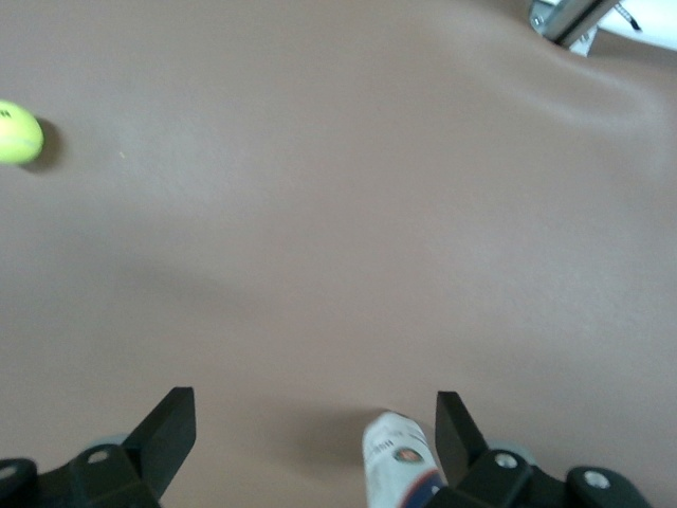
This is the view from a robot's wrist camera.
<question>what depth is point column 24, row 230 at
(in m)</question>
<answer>about 0.509 m</answer>
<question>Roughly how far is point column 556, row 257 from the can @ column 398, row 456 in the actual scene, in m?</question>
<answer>about 0.300 m</answer>
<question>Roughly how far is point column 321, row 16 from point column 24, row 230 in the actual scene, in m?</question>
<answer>about 0.454 m</answer>
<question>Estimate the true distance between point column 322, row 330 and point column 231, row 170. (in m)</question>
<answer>about 0.226 m</answer>
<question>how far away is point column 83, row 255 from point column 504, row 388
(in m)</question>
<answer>about 0.548 m</answer>
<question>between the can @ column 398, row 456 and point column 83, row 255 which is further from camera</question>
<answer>point column 83, row 255</answer>
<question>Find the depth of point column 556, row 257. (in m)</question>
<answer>about 0.496 m</answer>
